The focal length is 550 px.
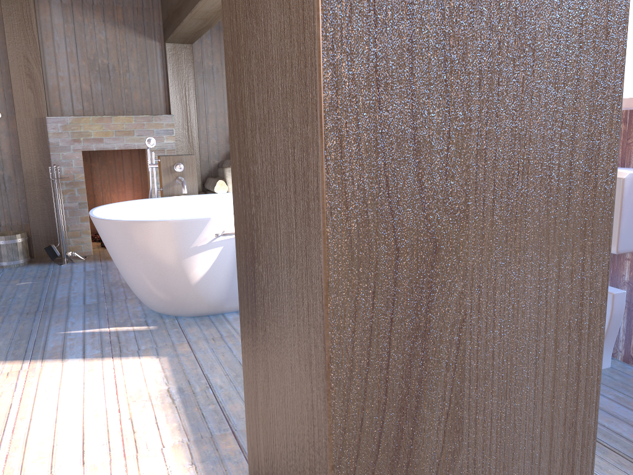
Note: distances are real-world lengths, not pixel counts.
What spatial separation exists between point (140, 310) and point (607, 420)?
2702mm

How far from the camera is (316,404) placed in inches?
15.6

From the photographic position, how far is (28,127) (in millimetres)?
4975

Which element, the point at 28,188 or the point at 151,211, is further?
the point at 28,188

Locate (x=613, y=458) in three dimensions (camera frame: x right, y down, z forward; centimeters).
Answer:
(100, 75, 185)

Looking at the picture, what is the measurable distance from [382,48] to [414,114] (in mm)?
47

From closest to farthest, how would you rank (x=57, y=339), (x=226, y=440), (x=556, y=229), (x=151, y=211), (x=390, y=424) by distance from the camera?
(x=390, y=424)
(x=556, y=229)
(x=226, y=440)
(x=57, y=339)
(x=151, y=211)

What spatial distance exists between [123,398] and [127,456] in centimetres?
46

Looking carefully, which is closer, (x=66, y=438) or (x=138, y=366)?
(x=66, y=438)

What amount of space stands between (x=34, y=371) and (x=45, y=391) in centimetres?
26

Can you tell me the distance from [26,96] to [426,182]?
542cm

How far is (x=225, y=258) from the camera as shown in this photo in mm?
3208

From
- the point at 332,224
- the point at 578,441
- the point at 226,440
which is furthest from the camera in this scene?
the point at 226,440

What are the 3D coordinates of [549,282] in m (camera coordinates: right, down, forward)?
(0.18, 0.04, 0.43)

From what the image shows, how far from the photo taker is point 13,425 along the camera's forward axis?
218 centimetres

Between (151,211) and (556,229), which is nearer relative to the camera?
(556,229)

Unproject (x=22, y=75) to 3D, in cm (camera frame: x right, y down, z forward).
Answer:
(-262, -144, 489)

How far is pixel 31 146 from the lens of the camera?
501 centimetres

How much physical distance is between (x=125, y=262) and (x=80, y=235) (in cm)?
228

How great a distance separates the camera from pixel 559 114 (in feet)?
1.33

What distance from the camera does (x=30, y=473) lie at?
1859 mm

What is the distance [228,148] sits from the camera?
5.80 metres

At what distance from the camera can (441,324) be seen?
40 cm
